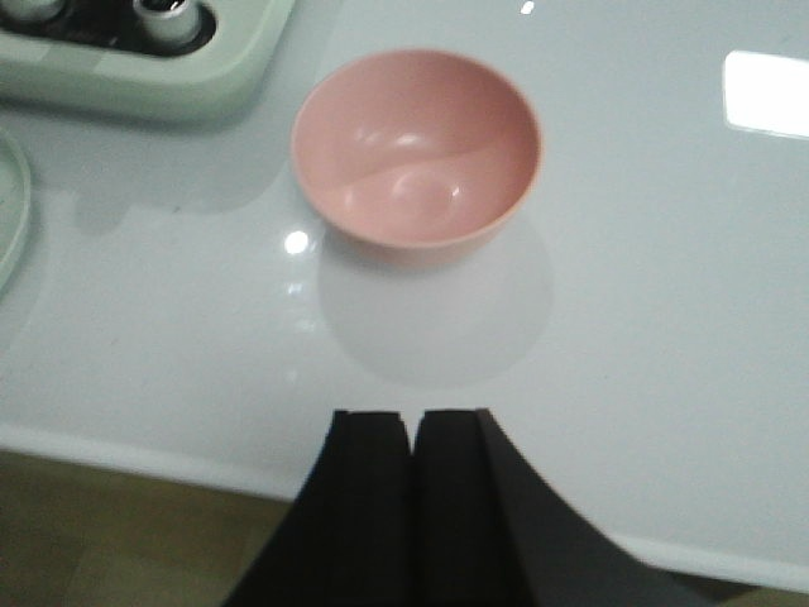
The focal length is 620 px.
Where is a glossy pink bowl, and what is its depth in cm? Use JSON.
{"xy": [417, 142], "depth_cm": 38.3}
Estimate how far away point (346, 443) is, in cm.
9.9
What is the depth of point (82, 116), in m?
0.412
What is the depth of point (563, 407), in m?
0.324
